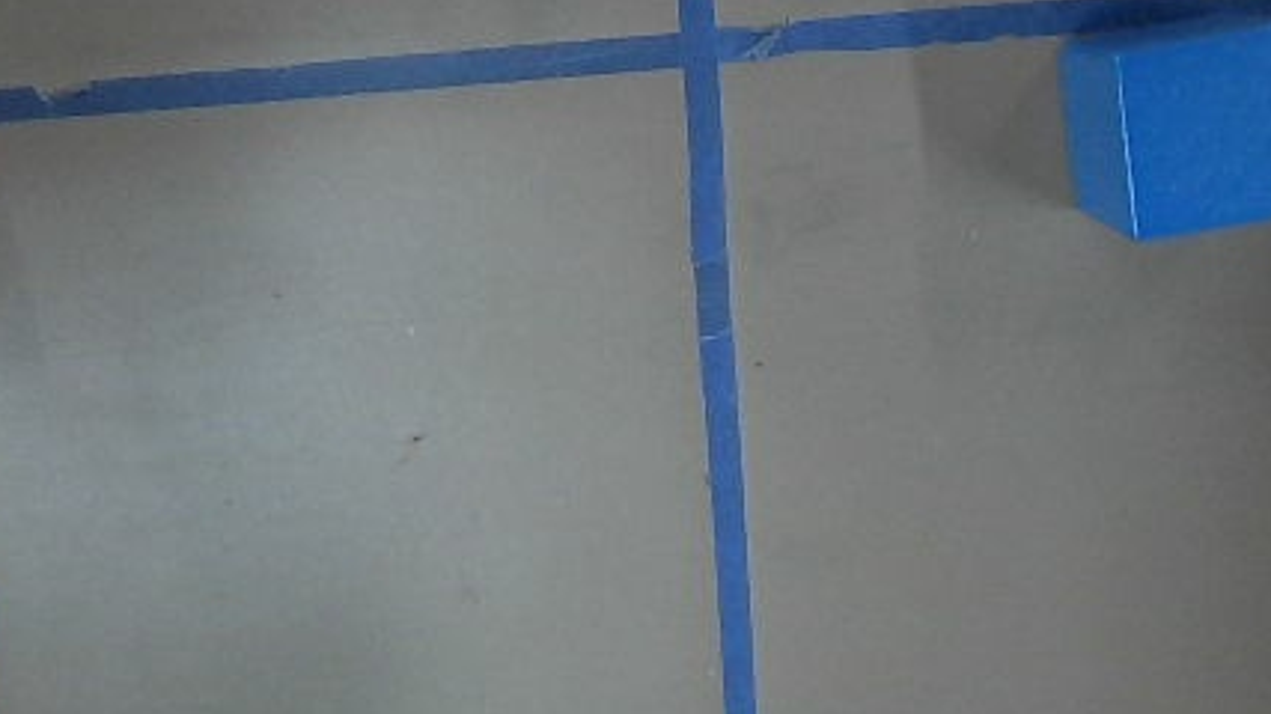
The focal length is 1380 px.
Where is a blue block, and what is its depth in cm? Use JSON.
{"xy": [1186, 117], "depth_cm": 34.3}
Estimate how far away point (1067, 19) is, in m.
0.39
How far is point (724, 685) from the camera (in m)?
0.44
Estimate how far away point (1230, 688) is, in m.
0.43
